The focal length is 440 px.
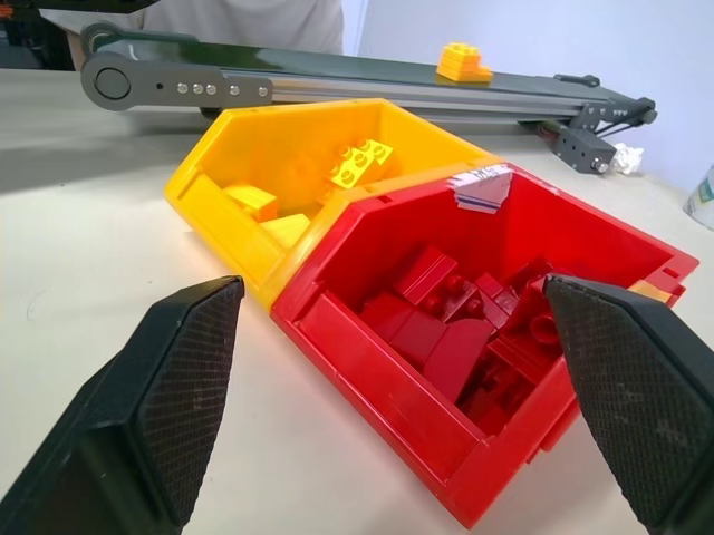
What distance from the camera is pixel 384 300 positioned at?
0.217 meters

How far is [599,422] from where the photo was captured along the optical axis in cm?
8.0

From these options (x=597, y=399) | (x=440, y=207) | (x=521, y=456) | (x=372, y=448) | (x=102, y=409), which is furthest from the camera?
(x=440, y=207)

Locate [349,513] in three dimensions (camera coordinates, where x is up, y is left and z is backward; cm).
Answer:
(-9.2, 0.1, -16.3)

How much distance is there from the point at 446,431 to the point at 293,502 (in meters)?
0.062

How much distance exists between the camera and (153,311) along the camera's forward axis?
2.98 inches

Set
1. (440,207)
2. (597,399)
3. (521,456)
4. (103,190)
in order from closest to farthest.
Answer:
(597,399) → (521,456) → (440,207) → (103,190)

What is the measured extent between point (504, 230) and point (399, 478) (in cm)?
16.8

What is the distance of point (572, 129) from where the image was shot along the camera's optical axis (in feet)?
1.889

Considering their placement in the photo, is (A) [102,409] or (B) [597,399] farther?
(B) [597,399]

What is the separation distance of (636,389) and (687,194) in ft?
2.059

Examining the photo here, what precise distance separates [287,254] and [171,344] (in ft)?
0.446

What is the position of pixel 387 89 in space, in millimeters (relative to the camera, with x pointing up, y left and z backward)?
(177, -36, -441)

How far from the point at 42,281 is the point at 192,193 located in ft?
0.292

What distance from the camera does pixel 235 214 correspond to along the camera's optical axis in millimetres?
233

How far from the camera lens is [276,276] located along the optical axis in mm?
202

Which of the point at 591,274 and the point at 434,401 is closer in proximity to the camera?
the point at 434,401

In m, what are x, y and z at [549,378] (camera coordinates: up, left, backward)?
(-0.037, -0.065, -0.144)

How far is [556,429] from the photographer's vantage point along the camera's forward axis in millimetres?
152

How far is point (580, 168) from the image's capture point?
552 mm

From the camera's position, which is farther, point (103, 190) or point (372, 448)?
point (103, 190)

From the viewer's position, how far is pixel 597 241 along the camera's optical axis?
0.242 metres

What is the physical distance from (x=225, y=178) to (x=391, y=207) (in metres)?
0.117
